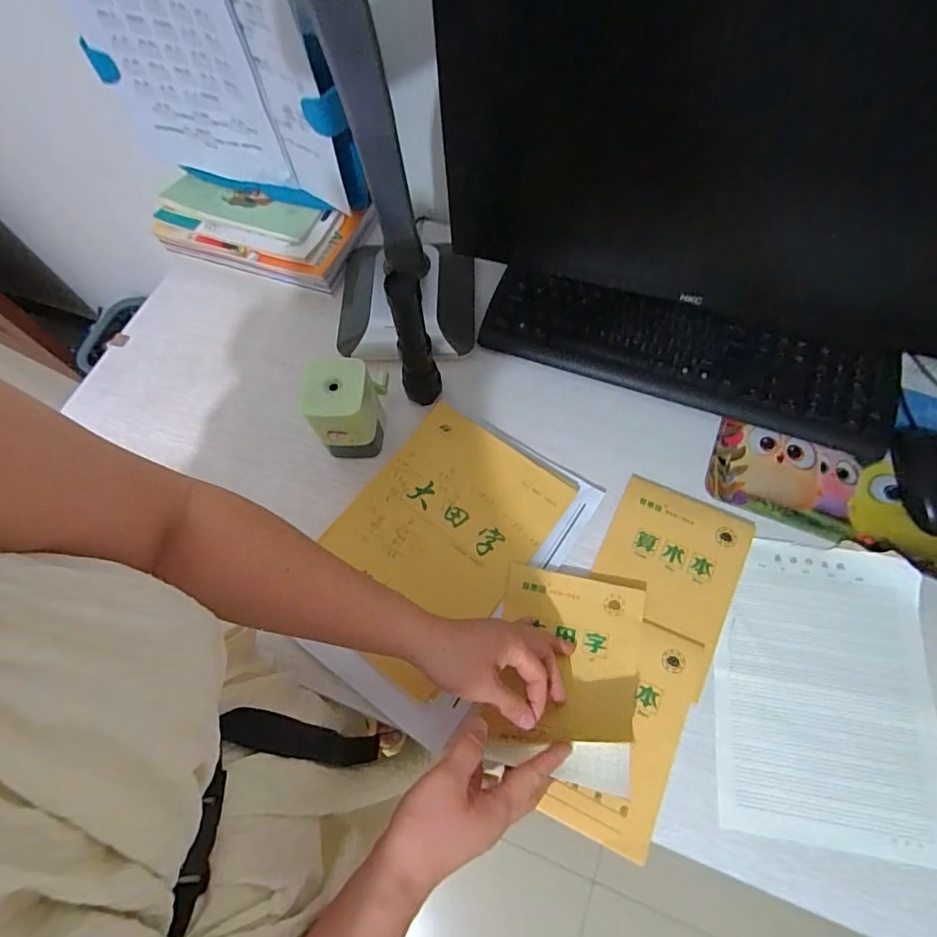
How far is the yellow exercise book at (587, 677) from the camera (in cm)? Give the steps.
Endpoints: (597, 581), (562, 781)
Physical size ≈ 17.8 cm
Size in the image = √((597 - 562)² + (781 - 581)²) = 203 px
Focal length ≈ 520 px
Distance from the camera = focal length × physical size / size in the image = 520 × 17.8 / 203 = 45.6 cm
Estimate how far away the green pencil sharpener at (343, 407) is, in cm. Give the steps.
Endpoints: (343, 357), (343, 458)
Physical size ≈ 10.6 cm
Size in the image = 458 - 357 = 101 px
Distance from the camera = focal length × physical size / size in the image = 520 × 10.6 / 101 = 54.6 cm
